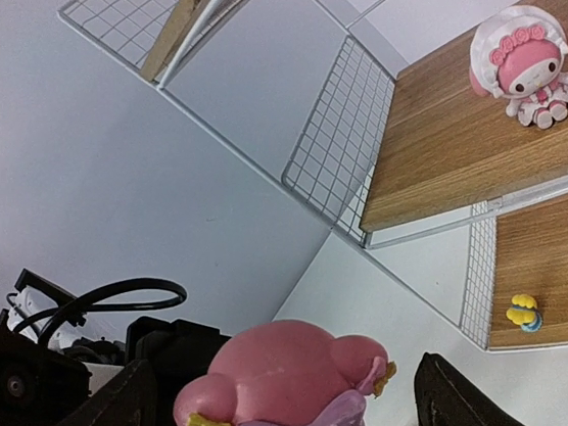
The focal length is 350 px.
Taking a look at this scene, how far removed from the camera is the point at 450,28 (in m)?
0.588

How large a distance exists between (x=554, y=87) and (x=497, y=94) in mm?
34

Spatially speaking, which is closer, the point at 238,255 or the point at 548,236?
the point at 548,236

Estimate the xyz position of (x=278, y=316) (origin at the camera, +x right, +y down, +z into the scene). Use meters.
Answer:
(-0.012, 0.216, 0.716)

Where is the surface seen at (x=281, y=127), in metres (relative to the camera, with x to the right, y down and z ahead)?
(-0.005, -0.170, 0.683)

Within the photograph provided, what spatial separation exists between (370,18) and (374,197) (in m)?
0.654

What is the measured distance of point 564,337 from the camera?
256 millimetres

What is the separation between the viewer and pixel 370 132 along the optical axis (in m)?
0.275

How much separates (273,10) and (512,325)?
2.241ft

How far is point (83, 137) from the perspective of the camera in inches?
21.52

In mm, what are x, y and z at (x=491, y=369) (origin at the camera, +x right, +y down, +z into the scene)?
(227, 173, 314)

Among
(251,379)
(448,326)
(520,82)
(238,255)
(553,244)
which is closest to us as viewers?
(251,379)

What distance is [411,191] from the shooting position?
21.4 cm

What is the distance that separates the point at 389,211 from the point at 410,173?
0.102 ft

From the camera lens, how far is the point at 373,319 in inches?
20.01

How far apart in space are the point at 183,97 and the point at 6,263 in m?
0.466

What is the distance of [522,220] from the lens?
1.228ft

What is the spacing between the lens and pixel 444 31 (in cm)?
60.8

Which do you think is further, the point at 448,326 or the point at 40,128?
the point at 40,128

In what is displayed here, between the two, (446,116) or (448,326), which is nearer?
(446,116)

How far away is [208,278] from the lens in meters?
0.672

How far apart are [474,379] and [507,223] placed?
201mm

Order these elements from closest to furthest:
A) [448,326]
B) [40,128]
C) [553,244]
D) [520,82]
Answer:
[520,82] < [553,244] < [448,326] < [40,128]
